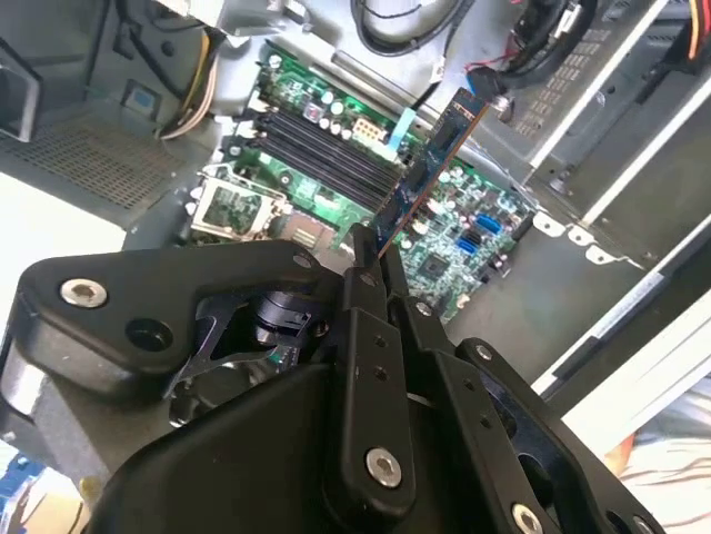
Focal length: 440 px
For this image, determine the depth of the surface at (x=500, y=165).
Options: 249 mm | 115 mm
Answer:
249 mm
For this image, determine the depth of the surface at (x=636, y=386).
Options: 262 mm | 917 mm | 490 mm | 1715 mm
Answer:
490 mm
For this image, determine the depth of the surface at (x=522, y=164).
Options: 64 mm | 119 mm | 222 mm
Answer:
222 mm
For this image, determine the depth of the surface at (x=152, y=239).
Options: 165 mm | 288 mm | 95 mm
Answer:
288 mm
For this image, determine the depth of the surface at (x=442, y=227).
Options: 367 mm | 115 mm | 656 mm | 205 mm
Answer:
367 mm
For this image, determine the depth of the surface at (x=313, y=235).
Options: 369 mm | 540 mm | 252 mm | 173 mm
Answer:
369 mm
